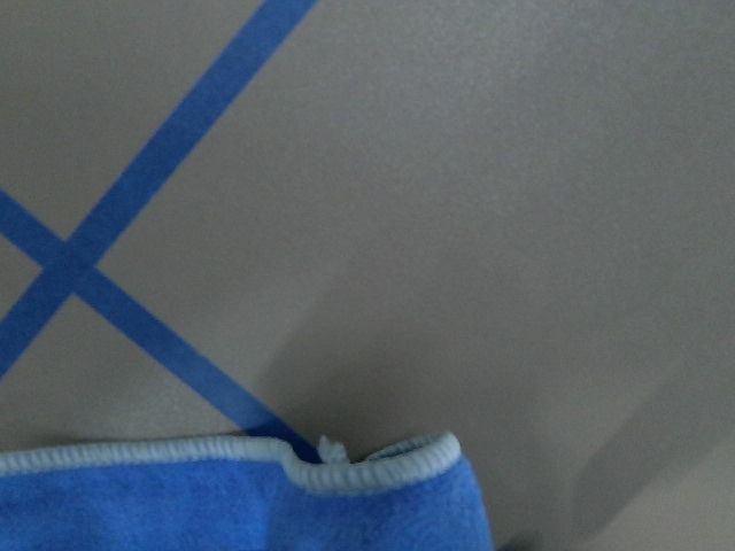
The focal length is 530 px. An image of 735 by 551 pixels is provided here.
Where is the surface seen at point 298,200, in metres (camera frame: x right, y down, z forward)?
(-0.020, -0.020, 0.147)

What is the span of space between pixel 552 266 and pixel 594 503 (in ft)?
0.25

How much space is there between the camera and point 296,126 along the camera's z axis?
0.14 m

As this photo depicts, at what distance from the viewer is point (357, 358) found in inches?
6.12

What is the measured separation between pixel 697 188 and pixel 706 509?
3.92 inches

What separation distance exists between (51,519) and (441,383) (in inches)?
4.86

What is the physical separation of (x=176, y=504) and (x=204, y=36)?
0.13 m

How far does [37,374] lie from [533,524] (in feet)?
0.51

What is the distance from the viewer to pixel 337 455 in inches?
6.25

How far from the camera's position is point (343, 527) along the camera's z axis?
136 mm

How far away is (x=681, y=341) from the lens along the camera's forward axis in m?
0.15

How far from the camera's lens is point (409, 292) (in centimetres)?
15.2

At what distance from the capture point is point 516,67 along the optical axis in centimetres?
14.2

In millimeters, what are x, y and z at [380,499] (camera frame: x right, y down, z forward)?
(3, 57, 134)

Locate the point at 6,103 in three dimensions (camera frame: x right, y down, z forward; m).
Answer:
(-0.098, -0.046, 0.143)

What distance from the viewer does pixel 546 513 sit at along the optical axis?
0.539 ft

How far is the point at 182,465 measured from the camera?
158mm

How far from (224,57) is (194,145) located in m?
0.02
